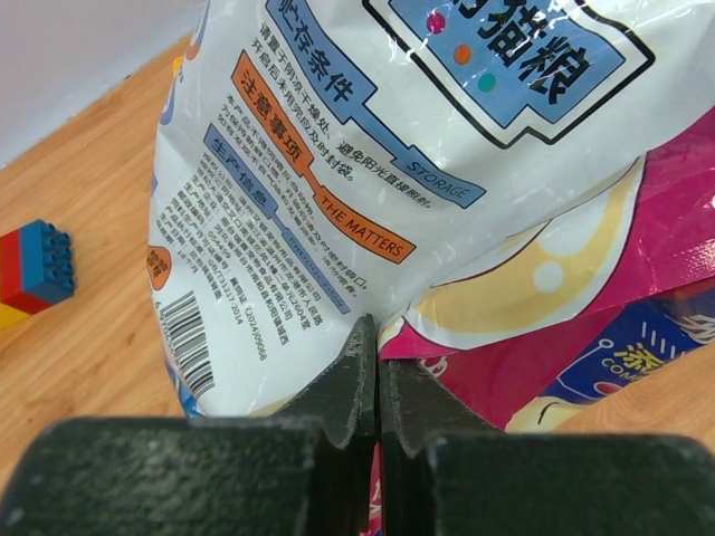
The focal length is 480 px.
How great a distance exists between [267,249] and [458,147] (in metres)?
0.069

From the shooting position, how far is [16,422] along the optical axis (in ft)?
1.217

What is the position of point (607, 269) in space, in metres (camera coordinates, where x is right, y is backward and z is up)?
(0.048, -0.090, 0.000)

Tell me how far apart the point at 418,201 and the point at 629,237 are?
0.145 feet

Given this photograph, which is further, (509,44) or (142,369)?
(142,369)

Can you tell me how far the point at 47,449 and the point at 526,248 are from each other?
8.6 cm

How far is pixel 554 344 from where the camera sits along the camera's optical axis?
129 mm

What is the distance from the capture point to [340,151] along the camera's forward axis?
0.377ft

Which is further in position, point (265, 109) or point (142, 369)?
point (142, 369)

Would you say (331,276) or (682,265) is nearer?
(682,265)

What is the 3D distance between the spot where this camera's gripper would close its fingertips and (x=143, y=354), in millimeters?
280

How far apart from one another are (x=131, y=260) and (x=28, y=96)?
23.1 centimetres

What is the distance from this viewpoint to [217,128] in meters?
0.143

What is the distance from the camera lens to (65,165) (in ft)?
1.581

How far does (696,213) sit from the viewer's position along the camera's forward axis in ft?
0.276

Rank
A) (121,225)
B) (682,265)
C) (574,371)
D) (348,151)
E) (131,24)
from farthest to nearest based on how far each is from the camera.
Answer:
(131,24) → (121,225) → (574,371) → (348,151) → (682,265)

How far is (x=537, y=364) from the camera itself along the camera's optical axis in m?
0.135

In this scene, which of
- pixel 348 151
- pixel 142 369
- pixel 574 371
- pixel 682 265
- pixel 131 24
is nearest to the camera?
pixel 682 265

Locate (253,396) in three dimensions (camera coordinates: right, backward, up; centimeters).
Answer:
(-3.1, -14.6, -3.9)

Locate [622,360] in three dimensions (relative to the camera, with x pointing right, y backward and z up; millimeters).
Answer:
(75, -131, -26)

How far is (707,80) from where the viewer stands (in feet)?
0.270

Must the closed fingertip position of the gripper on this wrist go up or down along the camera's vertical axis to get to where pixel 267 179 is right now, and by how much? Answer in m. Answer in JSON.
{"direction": "up", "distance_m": 0.044}

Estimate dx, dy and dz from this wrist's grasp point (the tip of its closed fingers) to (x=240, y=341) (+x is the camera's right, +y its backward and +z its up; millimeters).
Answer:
(-43, -3, -4)

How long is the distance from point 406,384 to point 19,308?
0.414 meters

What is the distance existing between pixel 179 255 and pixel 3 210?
416 millimetres

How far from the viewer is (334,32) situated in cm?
10.5

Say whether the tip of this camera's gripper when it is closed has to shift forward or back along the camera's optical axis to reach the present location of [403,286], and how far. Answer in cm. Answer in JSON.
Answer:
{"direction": "back", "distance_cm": 2.9}
